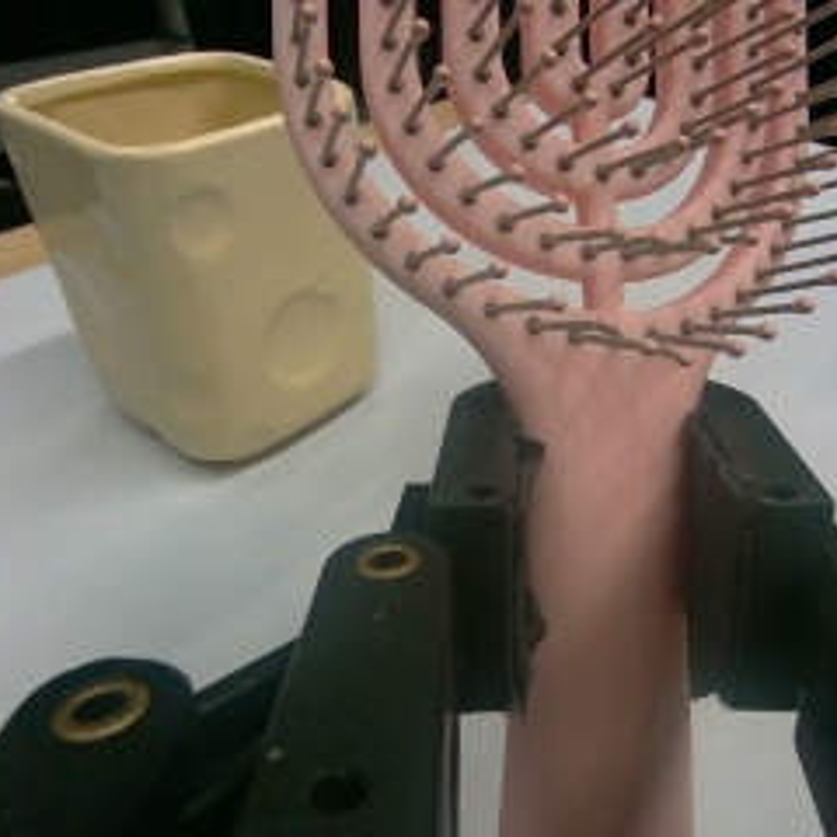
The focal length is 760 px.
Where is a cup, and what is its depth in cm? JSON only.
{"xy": [214, 277], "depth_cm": 21.0}
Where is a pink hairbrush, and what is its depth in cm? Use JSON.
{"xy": [601, 723], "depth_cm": 8.2}
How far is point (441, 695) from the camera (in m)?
0.056
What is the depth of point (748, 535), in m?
0.072
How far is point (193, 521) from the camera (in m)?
0.238
